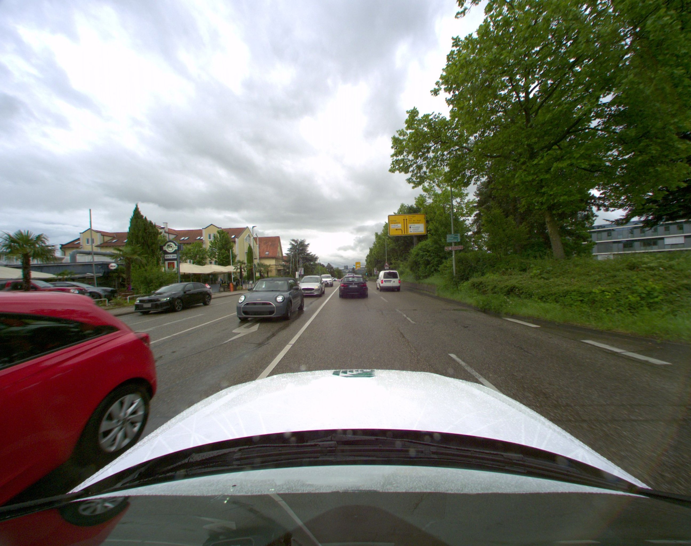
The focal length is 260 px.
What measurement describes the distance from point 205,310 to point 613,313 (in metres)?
26.1

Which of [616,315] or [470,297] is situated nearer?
[616,315]

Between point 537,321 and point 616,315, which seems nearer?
point 616,315

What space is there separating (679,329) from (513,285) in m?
4.93

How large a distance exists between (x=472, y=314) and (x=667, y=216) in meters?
17.3

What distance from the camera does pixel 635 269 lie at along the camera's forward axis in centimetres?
711

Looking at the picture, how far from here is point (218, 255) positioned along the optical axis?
52.4m

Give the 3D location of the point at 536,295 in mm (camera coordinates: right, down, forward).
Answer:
(6250, 800, 8665)

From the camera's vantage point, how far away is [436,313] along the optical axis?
31.0 ft

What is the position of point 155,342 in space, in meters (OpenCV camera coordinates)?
(-1.94, 0.70, 2.57)

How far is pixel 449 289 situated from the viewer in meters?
14.7

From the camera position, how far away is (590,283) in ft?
24.2

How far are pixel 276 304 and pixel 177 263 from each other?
18.8 m

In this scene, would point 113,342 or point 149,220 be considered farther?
point 149,220

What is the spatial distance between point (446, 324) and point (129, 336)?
691 cm

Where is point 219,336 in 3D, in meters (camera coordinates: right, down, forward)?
(-3.17, 1.57, 6.29)

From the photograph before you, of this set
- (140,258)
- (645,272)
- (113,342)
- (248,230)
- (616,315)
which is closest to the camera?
(113,342)

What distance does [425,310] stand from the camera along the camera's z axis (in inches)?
400

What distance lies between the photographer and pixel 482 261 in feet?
47.7

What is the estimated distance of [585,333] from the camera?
6.34 meters

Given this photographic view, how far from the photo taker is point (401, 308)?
10936 mm

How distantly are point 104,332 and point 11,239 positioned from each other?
15.7 m

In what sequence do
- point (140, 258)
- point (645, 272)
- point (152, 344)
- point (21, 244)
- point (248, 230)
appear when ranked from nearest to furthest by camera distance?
point (152, 344), point (645, 272), point (21, 244), point (140, 258), point (248, 230)
